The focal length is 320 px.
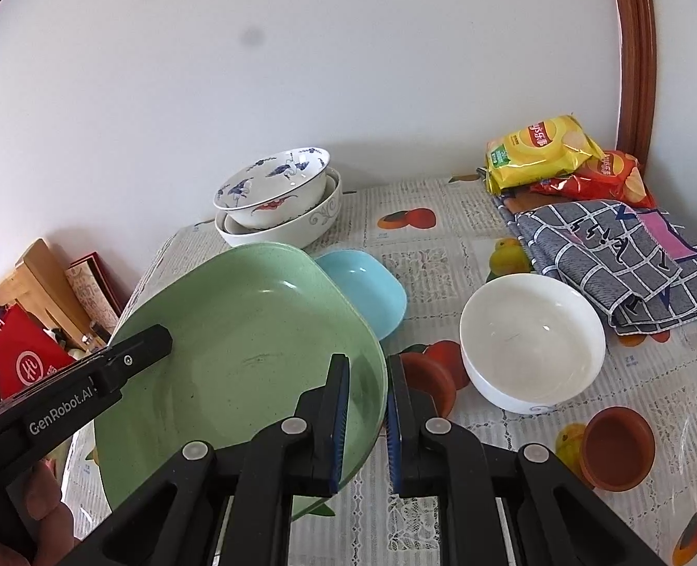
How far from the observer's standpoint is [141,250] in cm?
66.1

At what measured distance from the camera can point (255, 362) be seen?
0.153 m

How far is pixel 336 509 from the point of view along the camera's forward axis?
205 millimetres

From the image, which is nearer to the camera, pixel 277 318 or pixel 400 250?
pixel 277 318

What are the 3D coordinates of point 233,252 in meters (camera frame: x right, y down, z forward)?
(-0.063, -0.017, 0.168)

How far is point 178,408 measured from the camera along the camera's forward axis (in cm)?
14.6

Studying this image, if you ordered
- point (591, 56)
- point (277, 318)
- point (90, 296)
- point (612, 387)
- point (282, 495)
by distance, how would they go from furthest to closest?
point (90, 296)
point (591, 56)
point (612, 387)
point (277, 318)
point (282, 495)

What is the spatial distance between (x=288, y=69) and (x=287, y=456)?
53.1 centimetres

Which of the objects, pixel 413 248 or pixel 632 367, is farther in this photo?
pixel 413 248

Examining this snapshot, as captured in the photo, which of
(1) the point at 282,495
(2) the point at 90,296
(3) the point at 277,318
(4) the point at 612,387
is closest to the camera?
(1) the point at 282,495

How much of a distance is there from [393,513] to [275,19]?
2.061 feet

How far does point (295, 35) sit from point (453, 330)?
1.586 feet

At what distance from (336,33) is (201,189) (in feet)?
1.244

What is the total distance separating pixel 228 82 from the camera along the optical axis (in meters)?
0.434

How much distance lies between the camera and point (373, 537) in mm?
183

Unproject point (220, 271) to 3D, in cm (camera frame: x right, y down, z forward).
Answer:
(-7.3, -0.6, 17.1)

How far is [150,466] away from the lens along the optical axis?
121mm

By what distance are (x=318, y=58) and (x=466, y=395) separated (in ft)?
1.649

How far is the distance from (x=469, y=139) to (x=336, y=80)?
0.810 feet

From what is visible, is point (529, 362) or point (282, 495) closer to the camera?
point (282, 495)

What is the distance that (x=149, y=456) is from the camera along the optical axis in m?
0.125

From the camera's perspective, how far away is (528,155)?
37.6 centimetres

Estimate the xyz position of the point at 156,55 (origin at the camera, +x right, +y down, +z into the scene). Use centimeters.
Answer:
(-35.0, -40.3, 38.4)
